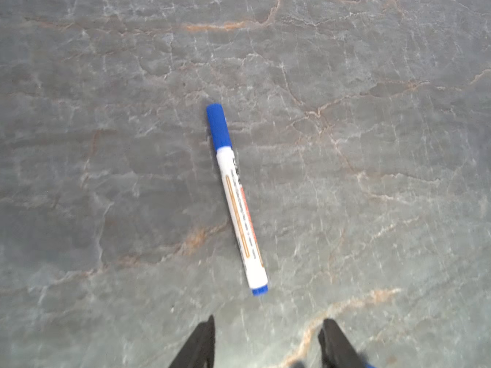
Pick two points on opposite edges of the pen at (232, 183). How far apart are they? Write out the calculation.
Physical span: about 14.3 cm
Opposite edges: (211, 104), (261, 294)
Apparent span = sqrt((261 - 211)^2 + (294 - 104)^2) = 196 px
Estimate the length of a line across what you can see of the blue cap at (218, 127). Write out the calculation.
Physical span: about 3.4 cm
Opposite edges: (212, 103), (223, 146)
Apparent span = sqrt((223 - 212)^2 + (146 - 103)^2) = 44 px
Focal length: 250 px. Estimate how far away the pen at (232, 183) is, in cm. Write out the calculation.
Distance = focal length * physical span / apparent span = 250 * 14.3 / 196 = 18.2 cm
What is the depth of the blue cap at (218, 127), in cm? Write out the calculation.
Distance = focal length * physical span / apparent span = 250 * 3.4 / 44 = 19.3 cm
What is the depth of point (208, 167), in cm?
19.5
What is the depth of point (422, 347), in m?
0.219
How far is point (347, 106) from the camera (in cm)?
24.1
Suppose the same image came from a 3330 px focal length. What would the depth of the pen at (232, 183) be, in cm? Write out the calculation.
Distance = focal length * physical span / apparent span = 3330 * 14.3 / 196 = 243.0 cm
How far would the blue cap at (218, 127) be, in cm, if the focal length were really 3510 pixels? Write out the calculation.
Distance = focal length * physical span / apparent span = 3510 * 3.4 / 44 = 271.2 cm
